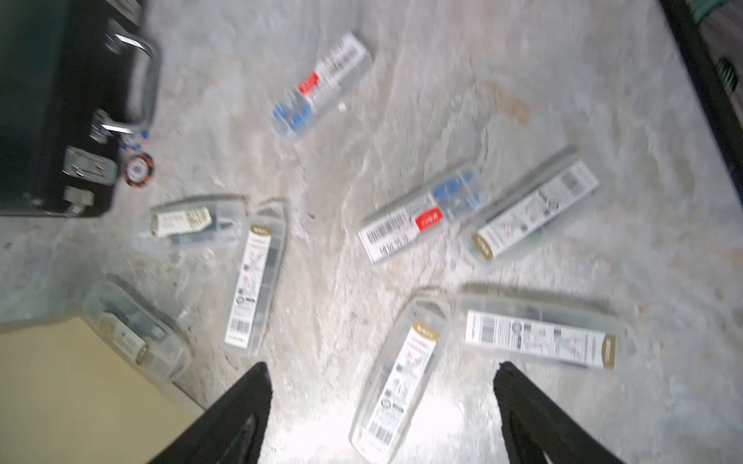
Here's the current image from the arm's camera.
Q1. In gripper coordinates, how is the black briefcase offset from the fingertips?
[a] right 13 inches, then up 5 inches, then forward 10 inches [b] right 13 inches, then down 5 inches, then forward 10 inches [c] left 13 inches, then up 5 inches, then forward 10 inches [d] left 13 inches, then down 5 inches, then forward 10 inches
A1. [c] left 13 inches, then up 5 inches, then forward 10 inches

